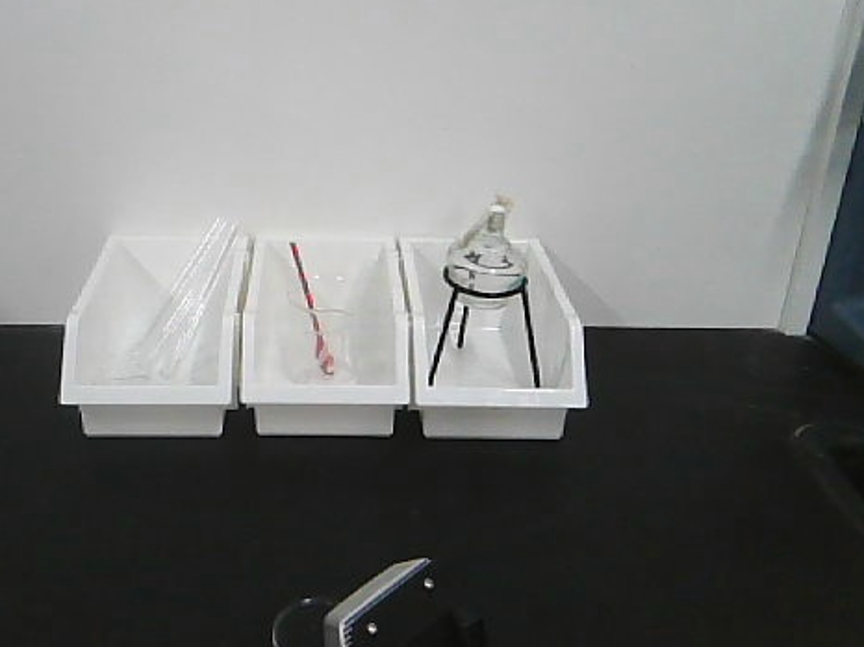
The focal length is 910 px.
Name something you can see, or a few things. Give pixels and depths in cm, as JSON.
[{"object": "red striped stirring rod", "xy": [327, 360], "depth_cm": 95.9}, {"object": "clear glass tubes", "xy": [191, 304], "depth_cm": 99.6}, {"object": "blue cabinet at right", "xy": [863, 304], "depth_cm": 99.8}, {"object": "small beaker in bin", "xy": [304, 364], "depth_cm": 96.7}]
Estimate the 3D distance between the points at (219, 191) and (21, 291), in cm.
26.1
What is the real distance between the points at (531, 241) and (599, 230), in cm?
7.8
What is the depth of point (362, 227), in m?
1.008
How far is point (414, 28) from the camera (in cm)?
91.8
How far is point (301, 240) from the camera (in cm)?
100.5
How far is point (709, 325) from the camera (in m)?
1.056
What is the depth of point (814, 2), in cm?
90.6
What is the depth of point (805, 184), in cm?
98.2
